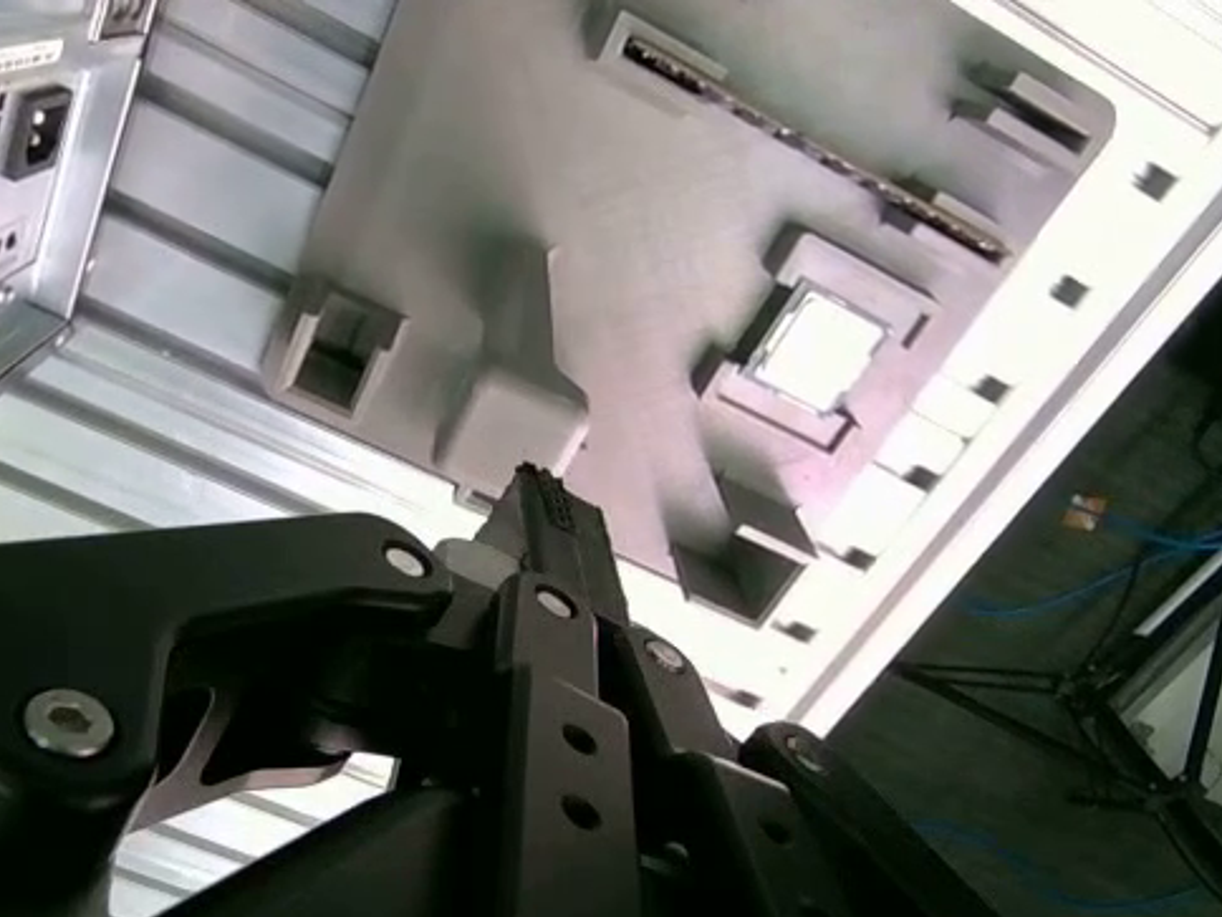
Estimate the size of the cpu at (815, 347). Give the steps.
Actual size ≈ 3.4 cm
Edge pixels: (786, 396), (842, 306)
Size in pixels = √((842 - 786)² + (396 - 306)²) = 106 px
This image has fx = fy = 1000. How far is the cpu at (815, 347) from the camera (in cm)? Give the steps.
Depth = focal length × actual size / size in pixels = 1000 × 3.4 / 106 = 32.1 cm
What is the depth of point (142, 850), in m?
0.512
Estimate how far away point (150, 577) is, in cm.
9.5
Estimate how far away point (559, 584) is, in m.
0.135
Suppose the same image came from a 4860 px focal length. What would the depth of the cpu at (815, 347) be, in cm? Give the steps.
Depth = focal length × actual size / size in pixels = 4860 × 3.4 / 106 = 155.9 cm
